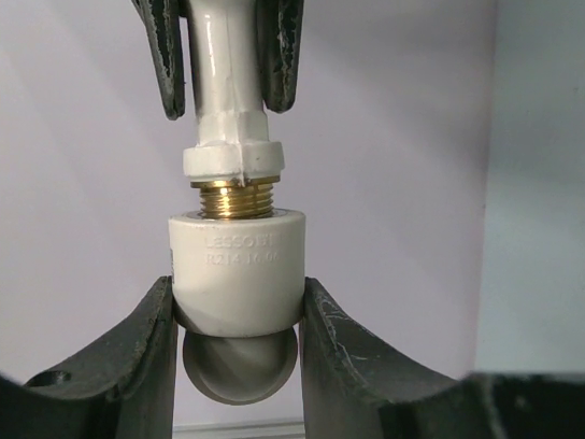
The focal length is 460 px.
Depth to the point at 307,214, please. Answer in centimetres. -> Somewhere near 74.7 centimetres.
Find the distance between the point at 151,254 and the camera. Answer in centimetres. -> Its depth is about 67.7 centimetres.
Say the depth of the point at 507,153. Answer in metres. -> It's roughly 0.687 metres from the lens.
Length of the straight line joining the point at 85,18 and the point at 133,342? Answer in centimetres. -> My estimate is 63.6 centimetres.
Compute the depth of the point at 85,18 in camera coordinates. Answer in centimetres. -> It's 59.5 centimetres away.
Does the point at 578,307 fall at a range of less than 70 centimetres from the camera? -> yes
